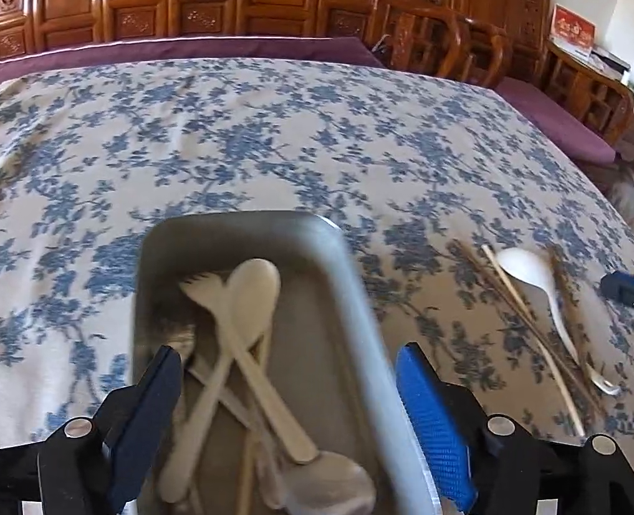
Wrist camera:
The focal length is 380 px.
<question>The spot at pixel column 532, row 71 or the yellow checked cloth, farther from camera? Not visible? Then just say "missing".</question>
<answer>missing</answer>
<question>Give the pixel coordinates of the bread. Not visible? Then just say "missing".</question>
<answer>missing</answer>
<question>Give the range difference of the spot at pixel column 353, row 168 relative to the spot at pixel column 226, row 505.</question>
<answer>222 mm.</answer>
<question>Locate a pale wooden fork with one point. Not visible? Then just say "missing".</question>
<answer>column 217, row 299</answer>
